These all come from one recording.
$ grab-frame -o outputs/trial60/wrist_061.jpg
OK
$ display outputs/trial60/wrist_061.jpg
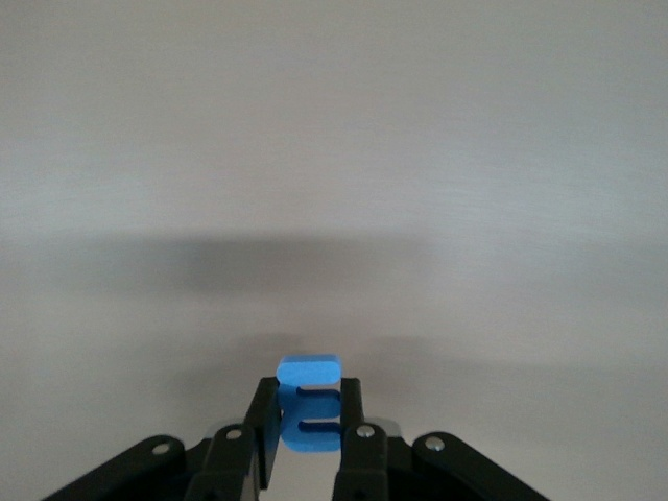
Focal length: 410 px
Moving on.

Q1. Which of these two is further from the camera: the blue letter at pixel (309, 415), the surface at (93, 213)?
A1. surface at (93, 213)

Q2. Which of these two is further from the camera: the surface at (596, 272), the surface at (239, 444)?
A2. surface at (596, 272)

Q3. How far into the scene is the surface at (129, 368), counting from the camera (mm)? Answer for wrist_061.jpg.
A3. 212

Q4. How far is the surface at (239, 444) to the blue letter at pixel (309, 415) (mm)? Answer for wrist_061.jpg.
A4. 40

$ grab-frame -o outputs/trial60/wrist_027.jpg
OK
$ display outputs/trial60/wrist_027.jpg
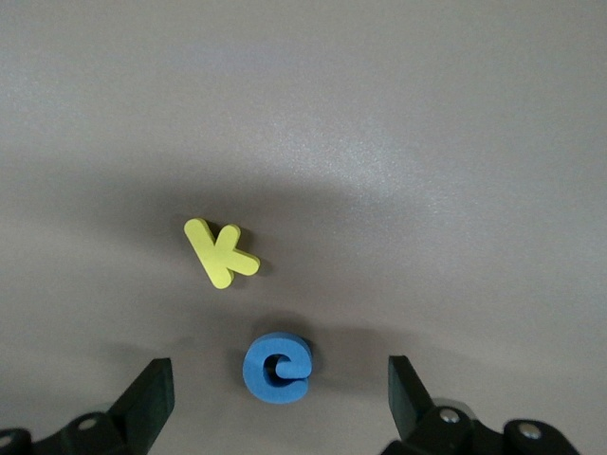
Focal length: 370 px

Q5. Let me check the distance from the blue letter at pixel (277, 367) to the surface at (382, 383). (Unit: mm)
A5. 51

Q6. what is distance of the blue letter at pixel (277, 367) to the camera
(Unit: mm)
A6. 164

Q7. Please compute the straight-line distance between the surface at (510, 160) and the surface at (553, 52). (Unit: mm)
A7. 49

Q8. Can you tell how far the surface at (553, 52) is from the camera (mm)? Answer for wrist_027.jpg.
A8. 157

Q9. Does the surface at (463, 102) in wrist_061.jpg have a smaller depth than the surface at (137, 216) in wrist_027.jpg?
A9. no

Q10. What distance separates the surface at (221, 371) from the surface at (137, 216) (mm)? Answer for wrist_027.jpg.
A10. 81

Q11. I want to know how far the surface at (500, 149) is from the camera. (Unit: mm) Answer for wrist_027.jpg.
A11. 162

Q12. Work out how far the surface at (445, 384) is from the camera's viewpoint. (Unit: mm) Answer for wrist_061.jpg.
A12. 203

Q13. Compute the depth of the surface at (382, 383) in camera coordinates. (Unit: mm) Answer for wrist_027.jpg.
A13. 172

